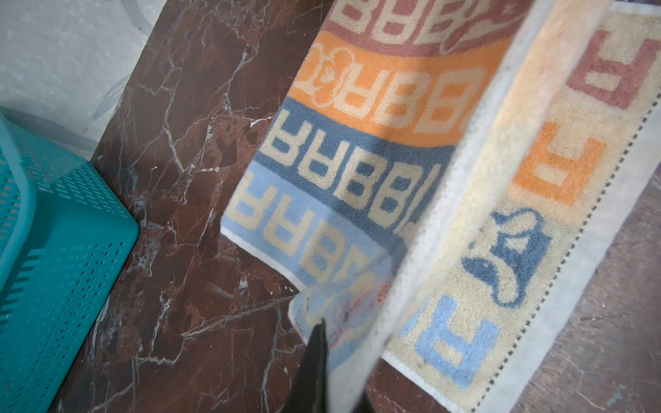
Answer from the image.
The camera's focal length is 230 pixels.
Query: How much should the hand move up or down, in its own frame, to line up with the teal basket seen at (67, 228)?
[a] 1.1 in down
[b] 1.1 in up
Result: [a] 1.1 in down
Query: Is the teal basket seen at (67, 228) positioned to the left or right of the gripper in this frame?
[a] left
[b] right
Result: [a] left
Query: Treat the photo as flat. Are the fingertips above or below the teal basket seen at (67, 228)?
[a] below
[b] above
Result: [a] below
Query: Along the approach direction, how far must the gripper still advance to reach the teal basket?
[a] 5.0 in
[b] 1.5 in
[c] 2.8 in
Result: [a] 5.0 in
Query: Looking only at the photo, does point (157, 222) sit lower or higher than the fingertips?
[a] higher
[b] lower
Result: [a] higher
